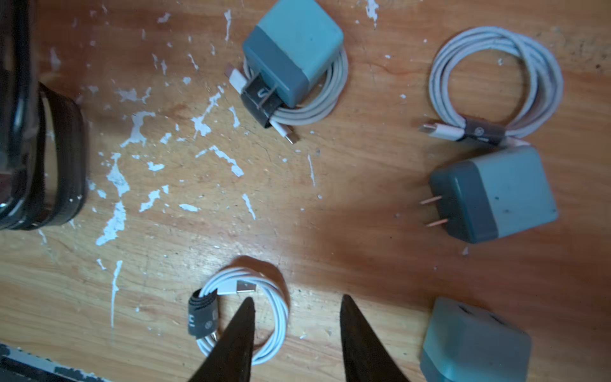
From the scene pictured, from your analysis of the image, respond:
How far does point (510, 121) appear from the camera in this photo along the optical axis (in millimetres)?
132

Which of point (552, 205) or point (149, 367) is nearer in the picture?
point (552, 205)

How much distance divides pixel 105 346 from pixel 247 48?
0.232 meters

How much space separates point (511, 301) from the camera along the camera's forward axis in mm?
134

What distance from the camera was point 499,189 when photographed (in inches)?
4.38

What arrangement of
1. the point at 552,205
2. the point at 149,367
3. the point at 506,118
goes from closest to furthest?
1. the point at 552,205
2. the point at 506,118
3. the point at 149,367

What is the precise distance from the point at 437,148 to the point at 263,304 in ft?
0.509

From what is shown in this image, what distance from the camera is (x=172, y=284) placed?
16.2 centimetres

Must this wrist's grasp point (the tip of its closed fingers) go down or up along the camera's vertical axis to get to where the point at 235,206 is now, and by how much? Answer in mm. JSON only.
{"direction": "up", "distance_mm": 37}

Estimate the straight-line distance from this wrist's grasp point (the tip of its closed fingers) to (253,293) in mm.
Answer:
72

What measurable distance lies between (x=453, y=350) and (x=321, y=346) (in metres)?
0.079

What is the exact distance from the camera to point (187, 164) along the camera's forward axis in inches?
6.37

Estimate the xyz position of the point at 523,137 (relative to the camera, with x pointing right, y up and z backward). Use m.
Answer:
(0.132, 0.027, -0.125)

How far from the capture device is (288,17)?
0.118 meters

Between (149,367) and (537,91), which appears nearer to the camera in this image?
(537,91)

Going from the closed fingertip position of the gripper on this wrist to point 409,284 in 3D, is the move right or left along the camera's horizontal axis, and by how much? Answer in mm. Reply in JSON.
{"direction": "right", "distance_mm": 73}

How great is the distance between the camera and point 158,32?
16.6 cm

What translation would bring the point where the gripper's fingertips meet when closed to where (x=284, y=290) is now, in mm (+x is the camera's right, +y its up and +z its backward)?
(-11, -18, -57)

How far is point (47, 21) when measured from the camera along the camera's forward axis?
0.179 m

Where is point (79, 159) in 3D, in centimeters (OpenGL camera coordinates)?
(-17.1, 1.9, -16.6)

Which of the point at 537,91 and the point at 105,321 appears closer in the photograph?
the point at 537,91

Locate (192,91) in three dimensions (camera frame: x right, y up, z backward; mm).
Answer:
(-80, 67, -162)

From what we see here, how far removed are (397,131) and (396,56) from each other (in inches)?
1.86

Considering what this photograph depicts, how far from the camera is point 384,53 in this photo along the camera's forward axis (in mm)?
145

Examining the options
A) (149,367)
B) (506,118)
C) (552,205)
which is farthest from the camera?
(149,367)

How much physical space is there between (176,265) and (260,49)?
152 mm

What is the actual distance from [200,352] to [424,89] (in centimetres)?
23.5
